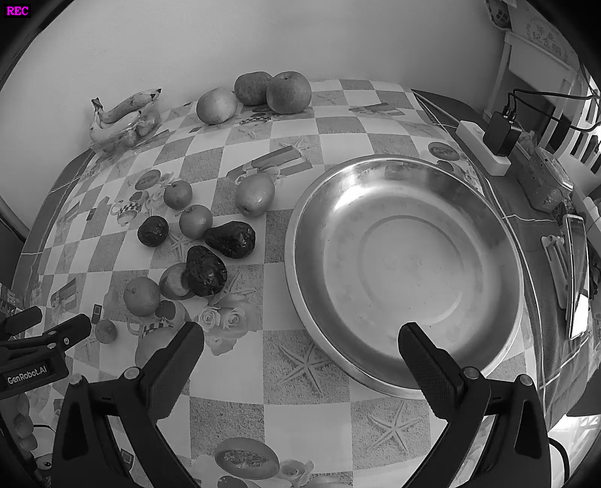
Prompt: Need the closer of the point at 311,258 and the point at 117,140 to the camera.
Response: the point at 311,258

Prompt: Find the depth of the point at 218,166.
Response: 26.7 cm

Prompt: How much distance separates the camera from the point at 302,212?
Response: 18.7 cm

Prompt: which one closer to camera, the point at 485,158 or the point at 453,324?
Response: the point at 453,324

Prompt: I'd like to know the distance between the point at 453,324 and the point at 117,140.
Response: 61.0 cm

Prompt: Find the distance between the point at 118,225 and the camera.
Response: 24.7 cm

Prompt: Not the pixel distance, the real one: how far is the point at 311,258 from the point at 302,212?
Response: 3.8 cm

